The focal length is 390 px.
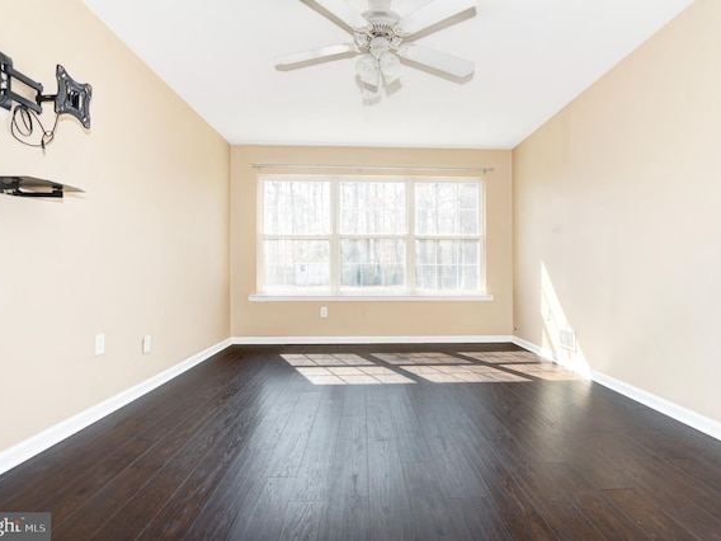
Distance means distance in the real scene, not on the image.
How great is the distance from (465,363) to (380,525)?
8.65ft

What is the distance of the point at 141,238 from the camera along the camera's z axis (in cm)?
300

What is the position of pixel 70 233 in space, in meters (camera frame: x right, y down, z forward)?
(-1.67, -0.22, 2.29)

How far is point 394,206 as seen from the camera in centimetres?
508

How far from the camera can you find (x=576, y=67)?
300 cm

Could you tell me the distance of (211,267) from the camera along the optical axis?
438 centimetres

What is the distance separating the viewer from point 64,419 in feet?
7.36

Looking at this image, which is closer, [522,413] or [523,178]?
[522,413]

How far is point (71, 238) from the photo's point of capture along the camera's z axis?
7.56 ft

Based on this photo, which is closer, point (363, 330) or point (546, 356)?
point (546, 356)

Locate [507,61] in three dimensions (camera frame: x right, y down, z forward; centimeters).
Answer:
(110, -157, 291)

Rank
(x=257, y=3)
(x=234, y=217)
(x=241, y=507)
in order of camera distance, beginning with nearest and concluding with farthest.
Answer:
1. (x=241, y=507)
2. (x=257, y=3)
3. (x=234, y=217)

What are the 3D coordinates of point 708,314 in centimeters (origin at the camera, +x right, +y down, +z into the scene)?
(200, 25, 219)

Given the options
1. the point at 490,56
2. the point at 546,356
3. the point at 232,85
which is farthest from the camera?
the point at 546,356

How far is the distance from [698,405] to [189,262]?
160 inches

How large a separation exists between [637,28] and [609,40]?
16 centimetres

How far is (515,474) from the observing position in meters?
1.81

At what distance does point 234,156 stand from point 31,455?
12.4 ft

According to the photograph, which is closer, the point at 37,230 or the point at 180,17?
the point at 37,230

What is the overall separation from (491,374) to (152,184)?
3303 mm

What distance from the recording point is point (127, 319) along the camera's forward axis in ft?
9.27

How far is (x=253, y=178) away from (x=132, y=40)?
2307 millimetres

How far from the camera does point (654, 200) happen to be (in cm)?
261
